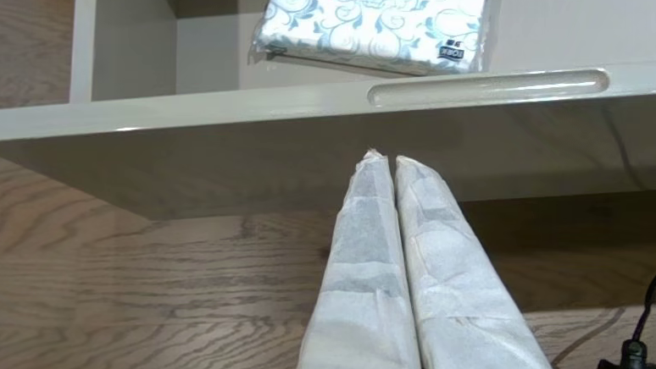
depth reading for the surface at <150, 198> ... 43.9 cm
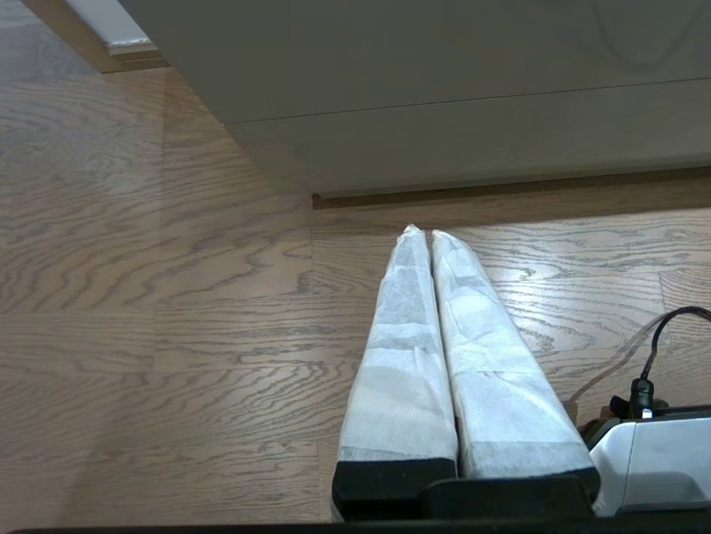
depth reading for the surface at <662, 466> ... 54.2 cm
